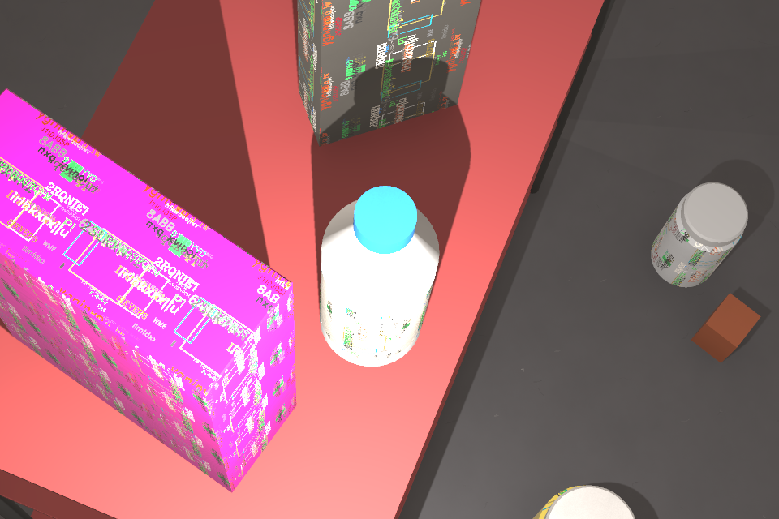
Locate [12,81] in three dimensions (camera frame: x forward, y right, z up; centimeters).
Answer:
(137.4, -36.7, 17.4)

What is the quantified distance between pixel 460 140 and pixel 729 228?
45.1cm

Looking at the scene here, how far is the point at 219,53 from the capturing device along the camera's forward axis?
34.28 inches

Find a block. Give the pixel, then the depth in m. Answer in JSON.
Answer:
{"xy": [725, 328], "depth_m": 1.273}

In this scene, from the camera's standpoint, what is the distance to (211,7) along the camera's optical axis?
881 mm

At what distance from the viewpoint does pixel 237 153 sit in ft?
2.785

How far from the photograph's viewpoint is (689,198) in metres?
1.237

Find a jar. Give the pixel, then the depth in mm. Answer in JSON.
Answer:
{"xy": [699, 234], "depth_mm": 1227}

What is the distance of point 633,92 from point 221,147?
0.663 metres

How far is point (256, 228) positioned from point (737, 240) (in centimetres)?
56.5

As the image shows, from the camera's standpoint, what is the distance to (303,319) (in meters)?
0.816

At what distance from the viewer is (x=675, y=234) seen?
126.0 centimetres

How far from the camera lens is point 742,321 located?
50.25 inches

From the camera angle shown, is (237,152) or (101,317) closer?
(101,317)

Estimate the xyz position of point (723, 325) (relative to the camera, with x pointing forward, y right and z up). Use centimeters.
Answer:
(127.4, 30.2, -6.0)

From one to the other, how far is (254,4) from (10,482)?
1.155 ft

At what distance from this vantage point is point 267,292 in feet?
1.939

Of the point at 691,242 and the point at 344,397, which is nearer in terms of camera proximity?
the point at 344,397

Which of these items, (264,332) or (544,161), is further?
(544,161)
